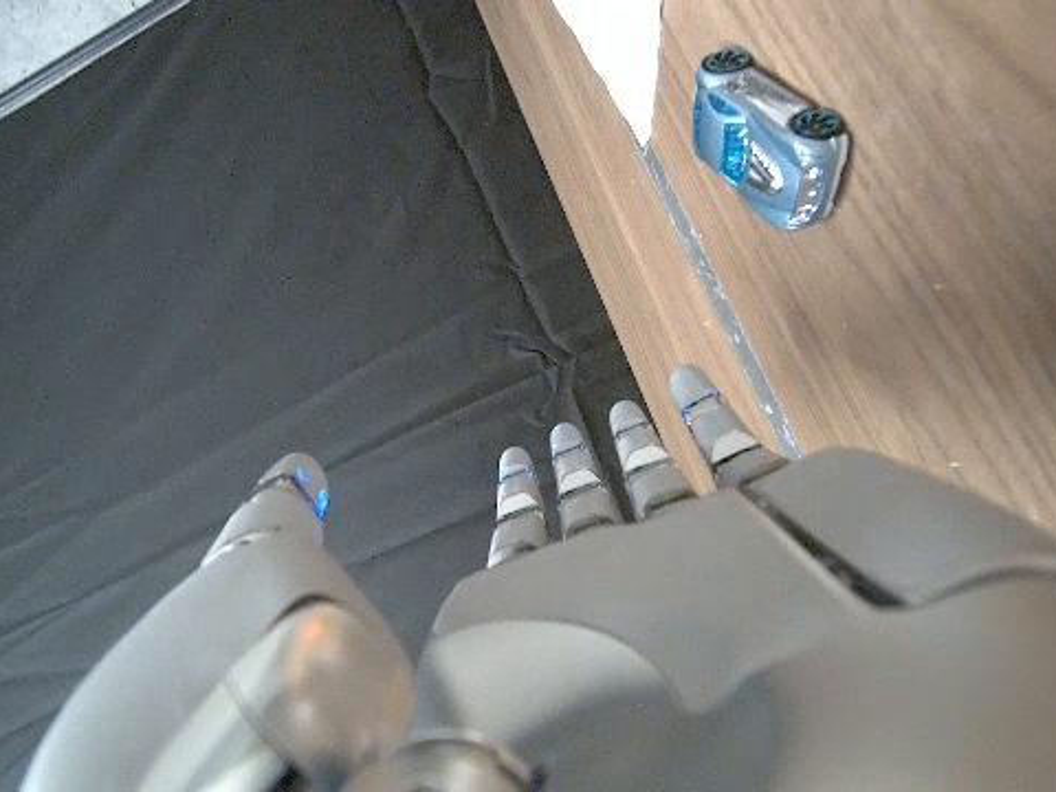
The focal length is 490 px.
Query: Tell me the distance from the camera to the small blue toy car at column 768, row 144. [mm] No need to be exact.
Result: 165
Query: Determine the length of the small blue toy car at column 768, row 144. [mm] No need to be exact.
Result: 64
